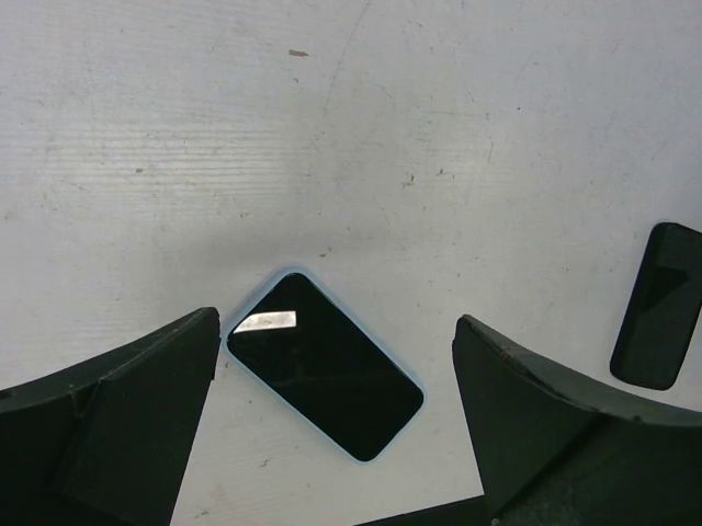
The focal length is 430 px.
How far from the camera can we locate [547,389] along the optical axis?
0.266 ft

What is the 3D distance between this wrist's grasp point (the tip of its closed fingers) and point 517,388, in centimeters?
7.1

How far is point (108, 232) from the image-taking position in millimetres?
252

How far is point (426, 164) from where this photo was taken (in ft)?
1.007

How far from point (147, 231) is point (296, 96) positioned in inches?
4.91

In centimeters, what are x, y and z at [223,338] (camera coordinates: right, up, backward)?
(-8.0, -4.5, -27.6)

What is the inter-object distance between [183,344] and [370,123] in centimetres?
21.7

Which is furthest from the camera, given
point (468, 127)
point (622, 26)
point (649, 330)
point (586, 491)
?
point (649, 330)

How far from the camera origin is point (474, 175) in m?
0.320

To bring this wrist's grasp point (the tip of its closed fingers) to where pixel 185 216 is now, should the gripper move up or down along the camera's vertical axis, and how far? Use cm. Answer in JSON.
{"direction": "up", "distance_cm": 4.9}

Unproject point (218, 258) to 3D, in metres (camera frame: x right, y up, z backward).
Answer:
(-0.082, 0.006, -0.273)

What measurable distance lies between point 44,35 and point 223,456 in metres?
0.272

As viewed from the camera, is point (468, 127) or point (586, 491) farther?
point (468, 127)

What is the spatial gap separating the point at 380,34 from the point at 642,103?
0.789 ft

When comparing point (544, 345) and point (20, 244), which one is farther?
point (544, 345)

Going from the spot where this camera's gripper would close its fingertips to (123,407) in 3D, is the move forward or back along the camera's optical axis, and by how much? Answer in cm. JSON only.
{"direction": "back", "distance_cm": 6.1}

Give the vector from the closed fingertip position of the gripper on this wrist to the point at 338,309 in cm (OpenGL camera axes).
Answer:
(-0.2, -1.1, -13.9)

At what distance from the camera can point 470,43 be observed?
0.304 meters

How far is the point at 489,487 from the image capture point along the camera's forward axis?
10.9cm

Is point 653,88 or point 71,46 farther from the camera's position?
point 653,88

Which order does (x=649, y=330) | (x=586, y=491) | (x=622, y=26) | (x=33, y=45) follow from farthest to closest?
(x=649, y=330) → (x=622, y=26) → (x=33, y=45) → (x=586, y=491)

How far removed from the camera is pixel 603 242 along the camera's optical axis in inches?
14.53

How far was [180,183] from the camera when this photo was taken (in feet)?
0.854

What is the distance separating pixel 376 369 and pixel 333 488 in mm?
99

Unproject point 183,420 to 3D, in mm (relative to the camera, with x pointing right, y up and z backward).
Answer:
(-46, -42, -119)

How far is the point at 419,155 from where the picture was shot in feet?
0.999

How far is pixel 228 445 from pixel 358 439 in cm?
9.0
